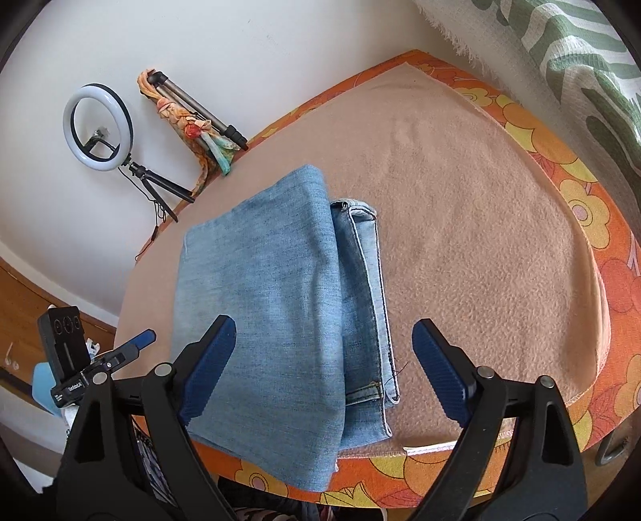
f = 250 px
Prompt: Could you figure out which of point (153, 292) and point (386, 279) is farther away?
Response: My answer is point (153, 292).

Prompt: Could you figure out which of point (167, 244) and point (526, 208) is farther away?
Response: My answer is point (167, 244).

Prompt: Could you figure out which of point (291, 139) and point (298, 237) is farther away?
Response: My answer is point (291, 139).

Prompt: how far point (153, 292) from point (526, 208)
Response: It comes to 66.5 cm.

Prompt: what is distance of point (403, 348) to the camera
Response: 15.3 cm, roughly.

Prompt: Next, the distance between point (386, 279) and point (403, 348).
Response: It's about 5.5 cm.

